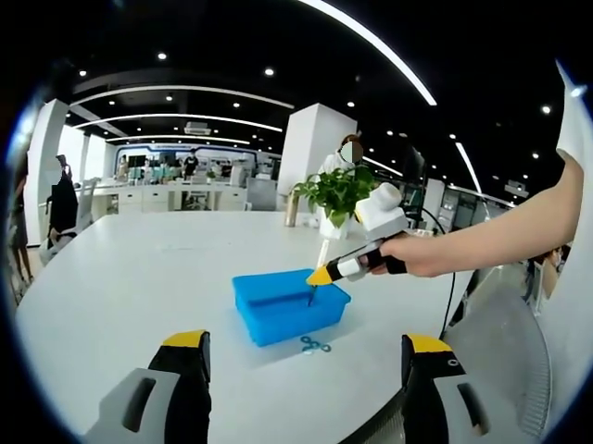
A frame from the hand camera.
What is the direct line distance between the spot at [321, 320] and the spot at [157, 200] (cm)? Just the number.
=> 264.1
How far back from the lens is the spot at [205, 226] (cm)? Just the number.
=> 74.4
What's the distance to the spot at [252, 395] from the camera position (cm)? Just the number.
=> 16.5
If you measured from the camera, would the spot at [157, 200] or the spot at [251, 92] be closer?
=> spot at [157, 200]
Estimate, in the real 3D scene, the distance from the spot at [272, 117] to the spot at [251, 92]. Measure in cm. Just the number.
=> 129.7
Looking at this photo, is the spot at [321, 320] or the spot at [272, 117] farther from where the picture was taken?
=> spot at [272, 117]
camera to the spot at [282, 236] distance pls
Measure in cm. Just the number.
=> 78.3
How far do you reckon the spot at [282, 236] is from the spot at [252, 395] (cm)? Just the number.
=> 64.9
